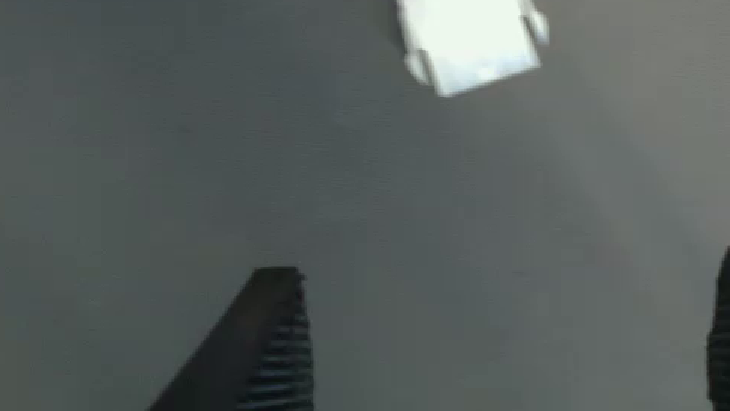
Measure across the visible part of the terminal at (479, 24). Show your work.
Actual size ≈ 3.1 cm
Endpoints: (403, 51), (533, 6)
Size in the image = √((533 - 403)² + (51 - 6)²) = 138 px
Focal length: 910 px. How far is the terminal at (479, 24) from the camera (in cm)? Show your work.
Depth = focal length × actual size / size in the image = 910 × 3.1 / 138 = 20.4 cm
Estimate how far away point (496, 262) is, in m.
0.22
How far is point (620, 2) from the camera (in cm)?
20.8
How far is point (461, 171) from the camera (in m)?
0.22
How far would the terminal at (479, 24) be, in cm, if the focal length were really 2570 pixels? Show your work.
Depth = focal length × actual size / size in the image = 2570 × 3.1 / 138 = 57.7 cm
